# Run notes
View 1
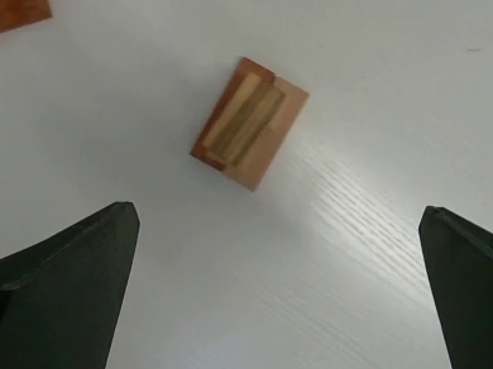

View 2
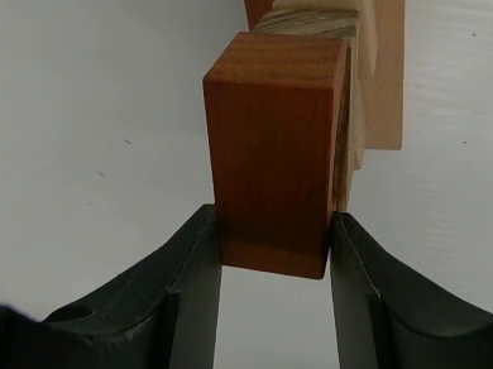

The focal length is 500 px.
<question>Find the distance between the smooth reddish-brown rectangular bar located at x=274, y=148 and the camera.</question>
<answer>about 11.7 centimetres</answer>
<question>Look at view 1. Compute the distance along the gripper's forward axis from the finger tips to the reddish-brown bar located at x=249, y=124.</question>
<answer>about 15.0 centimetres</answer>
